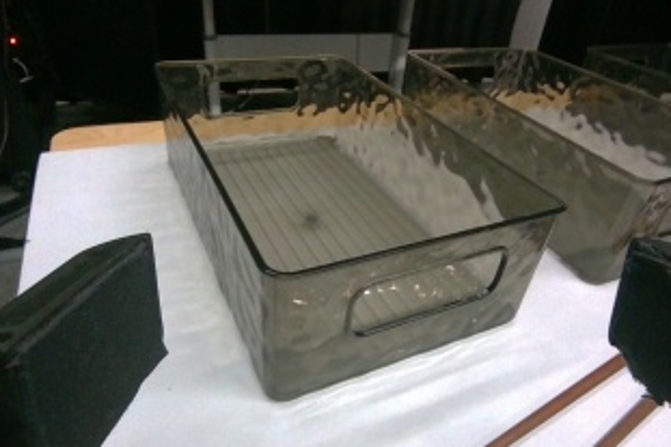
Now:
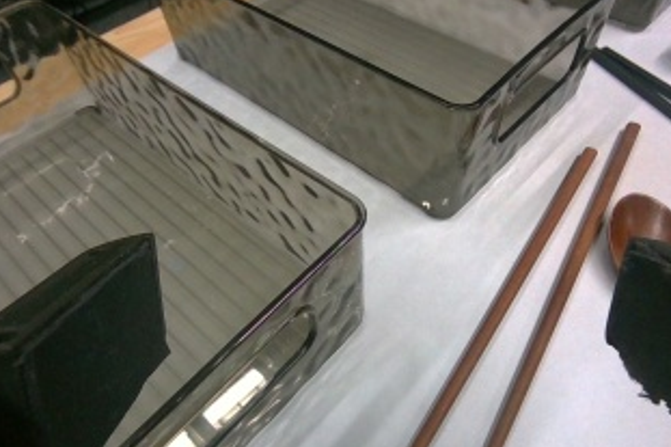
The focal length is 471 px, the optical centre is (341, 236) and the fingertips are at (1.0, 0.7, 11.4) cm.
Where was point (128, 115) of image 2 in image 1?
[364, 144]
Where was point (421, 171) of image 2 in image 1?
[587, 237]
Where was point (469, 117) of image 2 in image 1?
[647, 192]
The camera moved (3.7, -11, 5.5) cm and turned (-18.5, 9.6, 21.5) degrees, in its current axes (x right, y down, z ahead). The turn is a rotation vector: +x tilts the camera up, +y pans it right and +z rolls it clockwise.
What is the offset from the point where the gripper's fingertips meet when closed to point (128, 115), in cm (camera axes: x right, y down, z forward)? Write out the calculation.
Same point in image 1: (364, 144)
Lens distortion: small
With the camera's turn undone = (364, 144) rotated by (18.5, -9.6, -21.5) degrees = (212, -16)
Shift in y = -16 − 115 = -131 px
Pixels from centre = -16 − 236 = -252 px
Depth = (focal length × move down − pixels from centre × move ahead) / shift = (471 × (-11) − (-252) × 5.5) / (-131) = (-5181 − (-1386)) / (-131) = -3795 / (-131) = 29.0 cm
Right of the camera ≈ -13.2 cm
Down from the camera ≈ -7.5 cm
Offset = (right, down, depth) − fingertips = (-13.2, -7.5, 29.0) − (1.0, 0.7, 11.4) = (-14.2, -8.2, 17.6) cm
Between the fingers? no
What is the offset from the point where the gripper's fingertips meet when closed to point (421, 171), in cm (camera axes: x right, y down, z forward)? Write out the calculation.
Same point in image 1: (587, 237)
Lens distortion: small
With the camera's turn undone = (587, 237) rotated by (18.5, -9.6, -21.5) degrees = (465, 9)
Shift in y = 9 − 171 = -162 px
Pixels from centre = 9 − 236 = -227 px
Depth = (focal length × move down − pixels from centre × move ahead) / shift = (471 × (-11) − (-227) × 5.5) / (-162) = (-5181 − (-1248.5)) / (-162) = -3932.5 / (-162) = 24.3 cm
Right of the camera = (x − centre x) × depth / focal length = (421 − 341) × 24.3 / 471 = 4.1 cm
Down from the camera = (y − centre y) × depth / focal length = (171 − 236) × 24.3 / 471 = -3.4 cm
Offset = (right, down, depth) − fingertips = (4.1, -3.4, 24.3) − (1.0, 0.7, 11.4) = (3.1, -4.1, 12.9) cm
Between the fingers? no
